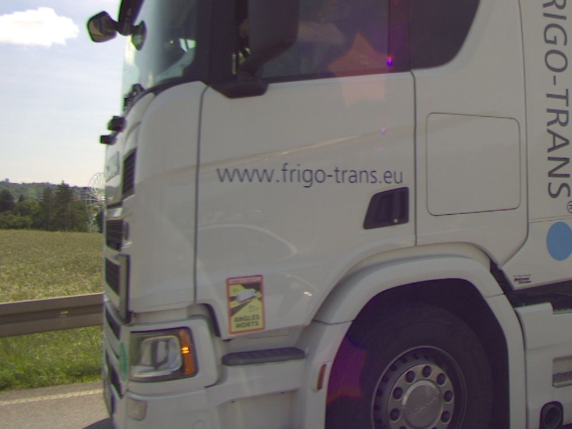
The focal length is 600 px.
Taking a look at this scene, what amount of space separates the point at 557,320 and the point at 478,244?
69 centimetres

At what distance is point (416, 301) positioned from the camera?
3116 millimetres

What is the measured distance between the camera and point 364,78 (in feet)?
11.1

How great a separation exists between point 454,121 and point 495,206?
1.74ft

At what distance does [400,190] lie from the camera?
312 centimetres

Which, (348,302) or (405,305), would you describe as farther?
(348,302)

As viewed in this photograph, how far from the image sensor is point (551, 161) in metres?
3.40

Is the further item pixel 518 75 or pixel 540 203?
pixel 518 75

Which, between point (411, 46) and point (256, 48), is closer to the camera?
point (411, 46)

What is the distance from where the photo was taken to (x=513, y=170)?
331cm

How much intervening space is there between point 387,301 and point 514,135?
1195 millimetres

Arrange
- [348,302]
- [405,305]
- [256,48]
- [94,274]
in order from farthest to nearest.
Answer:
[94,274], [256,48], [348,302], [405,305]

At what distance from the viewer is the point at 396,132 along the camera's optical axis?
3.09 meters

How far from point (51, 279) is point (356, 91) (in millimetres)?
13347

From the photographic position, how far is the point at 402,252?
3090mm

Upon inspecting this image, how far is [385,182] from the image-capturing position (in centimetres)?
309

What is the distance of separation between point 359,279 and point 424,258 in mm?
367

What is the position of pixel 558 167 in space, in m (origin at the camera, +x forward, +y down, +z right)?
(3.43, -0.28, 1.66)

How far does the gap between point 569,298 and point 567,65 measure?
1371 mm

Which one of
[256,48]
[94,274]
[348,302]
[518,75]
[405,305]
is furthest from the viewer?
[94,274]

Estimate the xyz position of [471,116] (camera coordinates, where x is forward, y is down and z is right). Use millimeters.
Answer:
(3186, -524, 1033)

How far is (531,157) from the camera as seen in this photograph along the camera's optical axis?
3.34 m

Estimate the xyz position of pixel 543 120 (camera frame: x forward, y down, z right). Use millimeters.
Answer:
(3357, -536, 1532)
